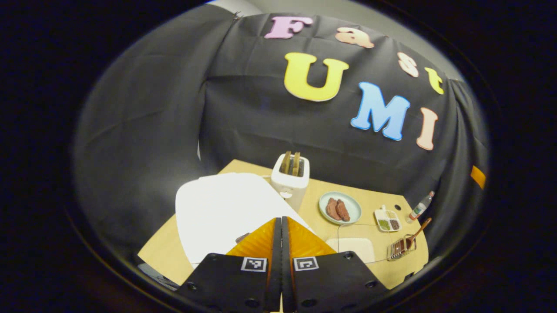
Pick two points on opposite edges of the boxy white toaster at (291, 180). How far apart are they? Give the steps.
True span ≈ 13.4 cm
Opposite edges: (271, 174), (306, 186)
Span in pixels = √((306 − 271)² + (186 − 174)²) = 37 px
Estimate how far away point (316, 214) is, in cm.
53.5
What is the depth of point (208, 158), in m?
0.95
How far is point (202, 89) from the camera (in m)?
0.71
